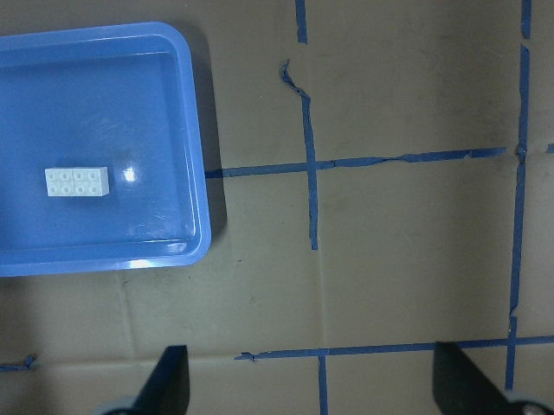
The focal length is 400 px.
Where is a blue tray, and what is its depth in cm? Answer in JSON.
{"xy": [97, 97], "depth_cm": 45.5}
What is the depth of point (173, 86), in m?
0.45
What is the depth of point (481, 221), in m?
0.47
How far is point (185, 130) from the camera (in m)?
0.46
